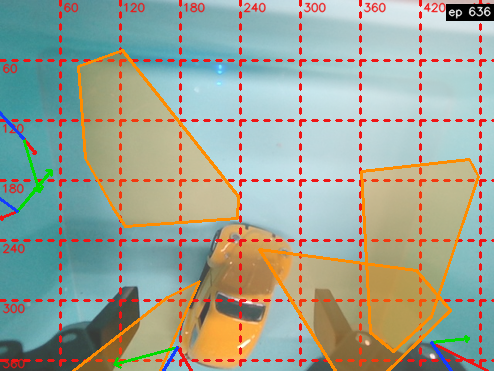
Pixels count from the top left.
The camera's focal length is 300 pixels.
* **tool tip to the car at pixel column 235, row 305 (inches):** 0.3
